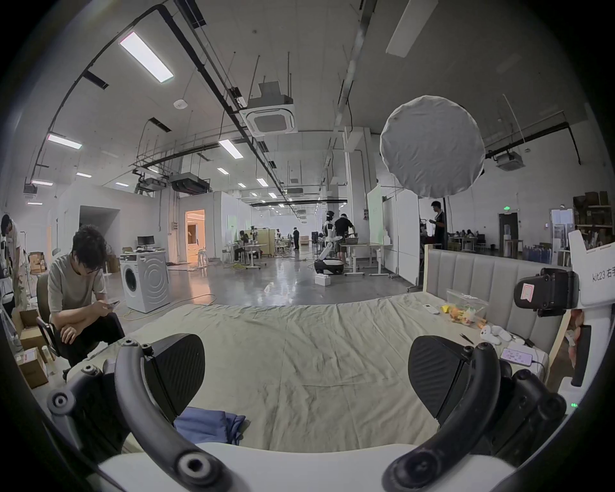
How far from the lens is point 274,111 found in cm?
270.7

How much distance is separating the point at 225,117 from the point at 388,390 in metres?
6.968

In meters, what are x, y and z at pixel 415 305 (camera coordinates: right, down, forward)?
(0.727, 0.395, 1.059)

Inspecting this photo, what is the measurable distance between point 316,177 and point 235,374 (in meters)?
8.533

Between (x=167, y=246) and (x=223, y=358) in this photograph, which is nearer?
(x=223, y=358)

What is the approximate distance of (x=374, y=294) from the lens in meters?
2.767

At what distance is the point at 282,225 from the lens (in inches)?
307.31

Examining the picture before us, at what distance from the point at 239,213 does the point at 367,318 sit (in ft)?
25.716

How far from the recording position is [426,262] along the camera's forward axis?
1.265m

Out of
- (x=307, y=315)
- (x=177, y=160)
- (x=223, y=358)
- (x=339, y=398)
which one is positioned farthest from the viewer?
(x=177, y=160)

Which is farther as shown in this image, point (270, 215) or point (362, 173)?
point (270, 215)

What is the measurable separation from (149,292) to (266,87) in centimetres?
559.9

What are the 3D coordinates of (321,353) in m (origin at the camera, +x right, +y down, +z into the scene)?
(0.058, 0.444, 0.677)

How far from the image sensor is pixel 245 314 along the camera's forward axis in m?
1.096

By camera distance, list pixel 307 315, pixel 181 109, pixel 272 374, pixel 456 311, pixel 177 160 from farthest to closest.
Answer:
1. pixel 177 160
2. pixel 181 109
3. pixel 307 315
4. pixel 456 311
5. pixel 272 374

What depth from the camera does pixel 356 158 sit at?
6048 millimetres

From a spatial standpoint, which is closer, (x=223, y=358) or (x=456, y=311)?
(x=223, y=358)

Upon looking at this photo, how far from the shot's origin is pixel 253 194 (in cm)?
791.1

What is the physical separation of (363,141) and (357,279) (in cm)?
524.6

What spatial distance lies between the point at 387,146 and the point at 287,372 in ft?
5.100

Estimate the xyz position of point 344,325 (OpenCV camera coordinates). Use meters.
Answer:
(0.198, 0.428, 0.916)

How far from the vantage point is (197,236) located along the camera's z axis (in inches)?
272.98

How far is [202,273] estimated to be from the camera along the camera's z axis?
4927 millimetres
